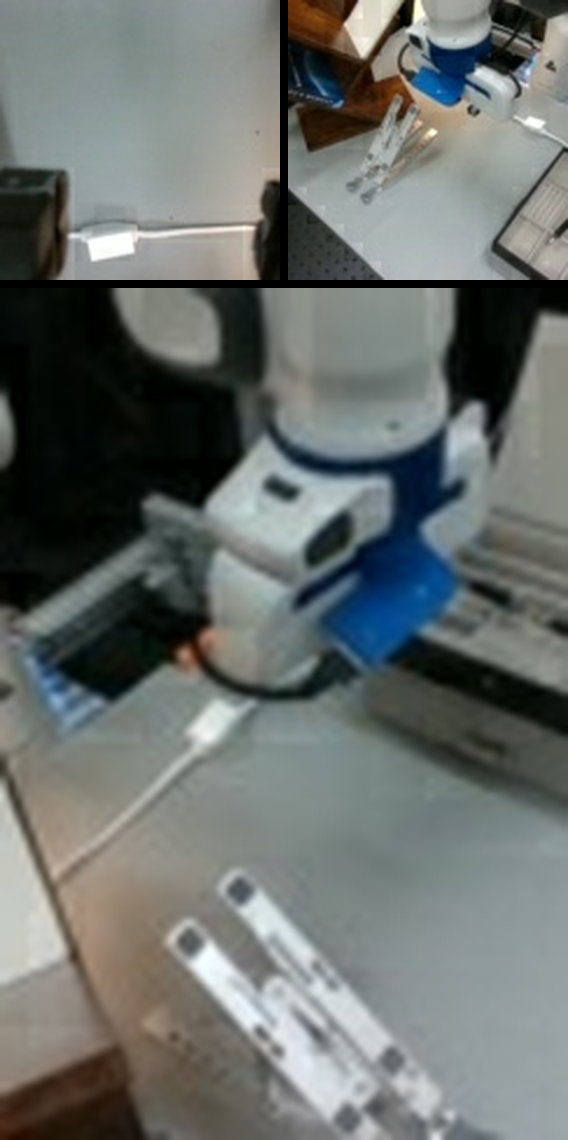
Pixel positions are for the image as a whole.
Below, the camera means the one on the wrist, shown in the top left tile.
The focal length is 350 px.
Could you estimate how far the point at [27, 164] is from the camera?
Approx. 33.2 centimeters.
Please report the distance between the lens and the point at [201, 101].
Approx. 29.9 centimeters.
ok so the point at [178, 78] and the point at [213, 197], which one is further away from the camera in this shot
The point at [213, 197].
